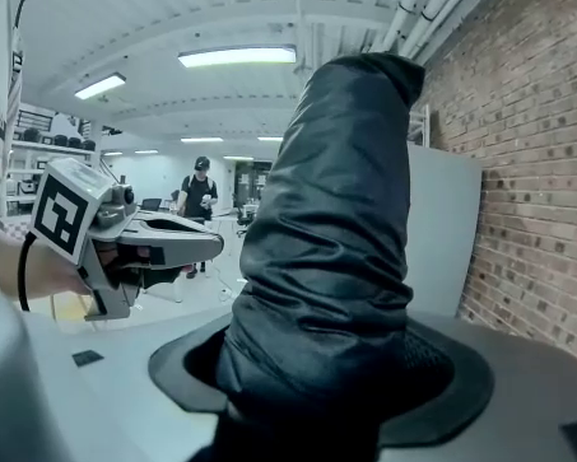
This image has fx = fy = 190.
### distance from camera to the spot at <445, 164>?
~0.66 metres

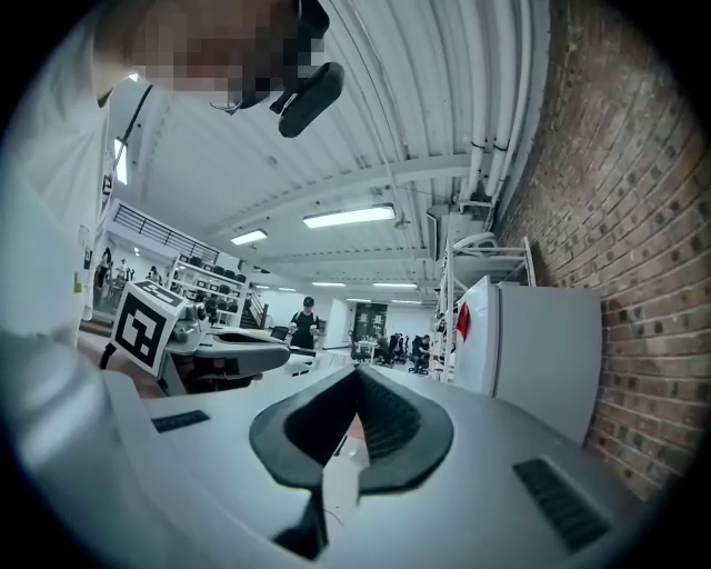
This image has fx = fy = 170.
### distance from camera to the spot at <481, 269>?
~1.18 metres

